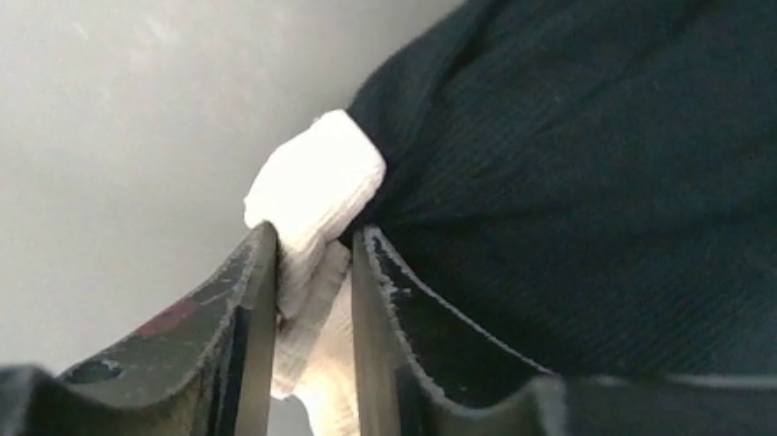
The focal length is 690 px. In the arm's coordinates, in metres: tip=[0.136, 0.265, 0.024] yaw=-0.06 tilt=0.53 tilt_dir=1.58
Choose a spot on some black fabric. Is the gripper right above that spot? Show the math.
Black fabric: pixel (635, 146)
Spot straight below the gripper: (314, 238)
Gap right in the picture ≈ 0.066 m
Gap up in the picture ≈ 0.022 m
Picture right, in the arm's axes = (cos(yaw), sin(yaw)) = (cos(-0.06), sin(-0.06)) = (0.998, -0.060)
Picture up, in the arm's axes = (-sin(yaw), cos(yaw)) = (0.060, 0.998)
Move = gap right × picture right + gap up × picture up = 0.066 × (0.998, -0.060) + 0.022 × (0.060, 0.998) = (0.067, 0.018) m
Goal = tip + move = (0.136, 0.265) + (0.067, 0.018) = (0.203, 0.283) m
Distance to move = √(0.067² + 0.018²) = 0.069 m
Lined up (within 0.02 m)? 0.069 ≥ 0.02, so no
